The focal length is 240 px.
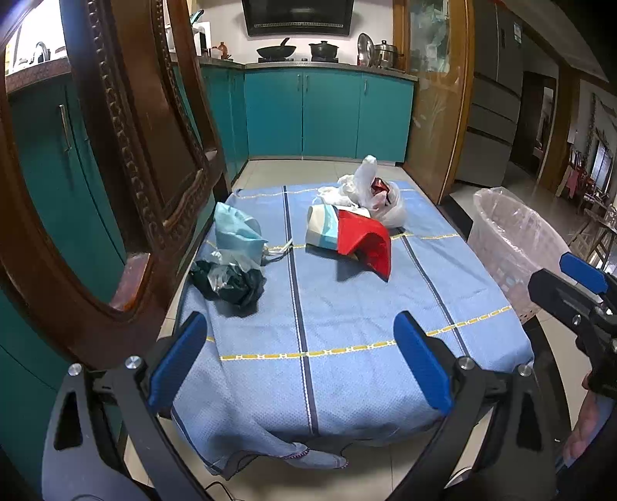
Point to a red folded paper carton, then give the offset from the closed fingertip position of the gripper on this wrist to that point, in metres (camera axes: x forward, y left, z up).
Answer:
[366,243], offset (0.140, -0.080, 0.041)

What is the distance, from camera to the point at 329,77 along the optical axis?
1349 millimetres

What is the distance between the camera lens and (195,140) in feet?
0.934

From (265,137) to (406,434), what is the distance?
1.866 metres

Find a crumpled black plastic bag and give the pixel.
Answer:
[231,283]

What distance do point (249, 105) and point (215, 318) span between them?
171.7 cm

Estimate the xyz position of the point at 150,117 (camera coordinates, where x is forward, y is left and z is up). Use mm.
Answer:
(177, 149, 132)

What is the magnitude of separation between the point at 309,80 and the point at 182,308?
171.8 cm

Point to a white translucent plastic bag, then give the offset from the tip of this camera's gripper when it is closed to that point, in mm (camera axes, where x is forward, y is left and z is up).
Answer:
(380, 195), offset (186, -116, 110)

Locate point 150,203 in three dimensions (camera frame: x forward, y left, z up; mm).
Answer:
(174, 129, 39)

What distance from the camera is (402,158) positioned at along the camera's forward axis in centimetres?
173.7

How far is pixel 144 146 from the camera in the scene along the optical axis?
168 mm

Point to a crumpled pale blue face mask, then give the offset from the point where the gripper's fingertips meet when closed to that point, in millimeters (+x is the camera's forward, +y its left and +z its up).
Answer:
(237, 231), offset (137, 71, 54)

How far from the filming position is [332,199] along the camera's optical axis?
358 millimetres

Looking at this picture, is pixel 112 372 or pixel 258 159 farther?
pixel 258 159

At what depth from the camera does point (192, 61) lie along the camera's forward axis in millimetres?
266

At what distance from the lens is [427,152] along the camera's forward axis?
1.362 meters

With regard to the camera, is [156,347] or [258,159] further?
[258,159]

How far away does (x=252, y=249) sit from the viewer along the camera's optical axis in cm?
27.7

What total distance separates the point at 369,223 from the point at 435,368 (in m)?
0.223

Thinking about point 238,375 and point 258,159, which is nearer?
point 238,375
